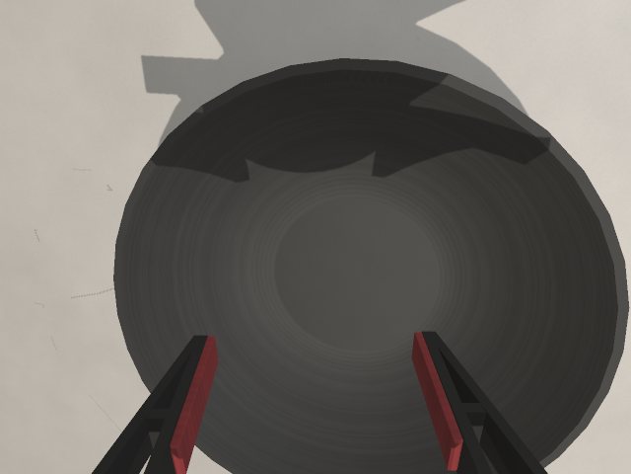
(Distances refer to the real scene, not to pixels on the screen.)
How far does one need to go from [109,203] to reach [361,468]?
0.173m

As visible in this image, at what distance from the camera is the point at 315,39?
0.164 m

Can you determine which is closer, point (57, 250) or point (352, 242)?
point (352, 242)

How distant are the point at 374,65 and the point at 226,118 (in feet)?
0.169

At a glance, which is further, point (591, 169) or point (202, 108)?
point (591, 169)

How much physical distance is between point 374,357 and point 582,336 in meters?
0.089

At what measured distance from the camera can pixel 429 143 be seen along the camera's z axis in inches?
5.86

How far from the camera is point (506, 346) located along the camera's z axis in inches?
6.70

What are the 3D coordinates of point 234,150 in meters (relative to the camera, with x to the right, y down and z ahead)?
(-0.031, -0.032, 0.155)

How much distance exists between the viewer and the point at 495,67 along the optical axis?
15.6 cm

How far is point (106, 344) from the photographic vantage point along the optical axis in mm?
234

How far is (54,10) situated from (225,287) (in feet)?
0.465

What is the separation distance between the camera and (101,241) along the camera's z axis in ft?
0.697

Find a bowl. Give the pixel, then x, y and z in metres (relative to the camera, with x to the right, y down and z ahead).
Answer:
(365,259), at (0.022, 0.010, 0.185)

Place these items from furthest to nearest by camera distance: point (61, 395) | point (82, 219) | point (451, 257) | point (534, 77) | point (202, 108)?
1. point (61, 395)
2. point (82, 219)
3. point (451, 257)
4. point (534, 77)
5. point (202, 108)

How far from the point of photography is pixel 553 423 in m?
0.150

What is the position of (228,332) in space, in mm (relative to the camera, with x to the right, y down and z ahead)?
(-42, 45, 196)

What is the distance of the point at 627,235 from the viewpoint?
167 mm
